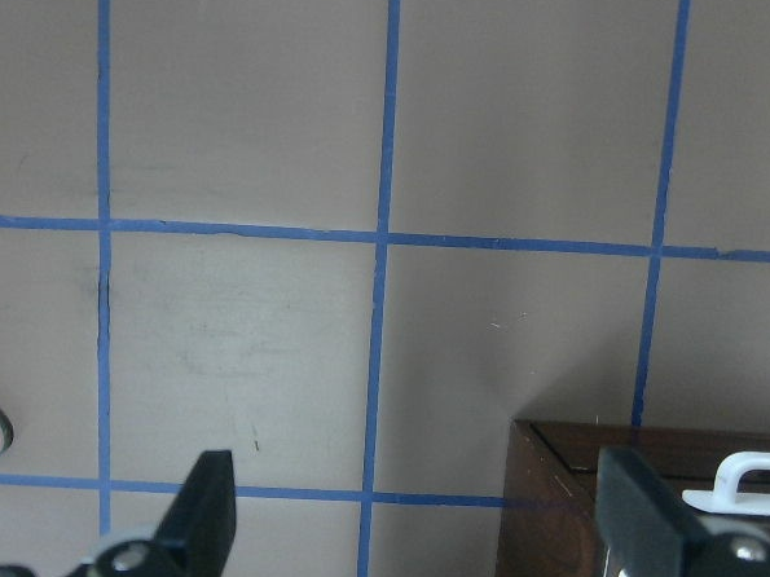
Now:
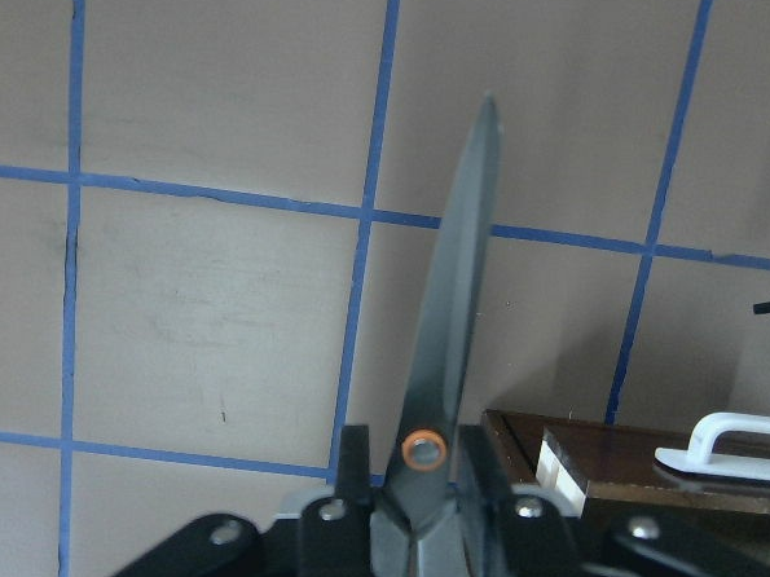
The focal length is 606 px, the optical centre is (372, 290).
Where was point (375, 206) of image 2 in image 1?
[390, 229]
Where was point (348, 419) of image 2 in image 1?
[379, 440]
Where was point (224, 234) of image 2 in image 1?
[248, 267]
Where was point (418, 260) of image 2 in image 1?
[435, 278]
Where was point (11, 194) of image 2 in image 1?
[45, 244]
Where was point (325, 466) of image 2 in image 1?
[359, 489]
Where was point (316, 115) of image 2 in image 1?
[328, 149]
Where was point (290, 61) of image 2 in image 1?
[301, 101]
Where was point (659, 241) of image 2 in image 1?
[665, 242]
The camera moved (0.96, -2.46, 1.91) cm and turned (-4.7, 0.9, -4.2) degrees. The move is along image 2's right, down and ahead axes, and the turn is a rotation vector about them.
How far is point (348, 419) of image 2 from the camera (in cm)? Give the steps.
Match in image 1: (379, 440)
Lens distortion: small
Corrected for the turn = (379, 440) rotated by (4.7, -0.9, 4.2) degrees = (360, 388)
Parallax in y = 388 − 419 = -31 px
Pixels from centre = 388 − 290 = 98 px
Depth = (focal length × move down − pixels from centre × move ahead) / parallax = (606 × (-2.46) − 98 × 1.91) / (-31) = (-1490.76 − 187.18) / (-31) = -1677.94 / (-31) = 54.1 cm
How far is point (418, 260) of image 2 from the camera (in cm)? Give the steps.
Match in image 1: (435, 278)
Lens distortion: small
Corrected for the turn = (435, 278) rotated by (4.7, -0.9, 4.2) degrees = (428, 233)
Parallax in y = 233 − 260 = -27 px
Pixels from centre = 233 − 290 = -57 px
Depth = (focal length × move down − pixels from centre × move ahead) / parallax = (606 × (-2.46) − (-57) × 1.91) / (-27) = (-1490.76 − (-108.87)) / (-27) = -1381.89 / (-27) = 51.2 cm
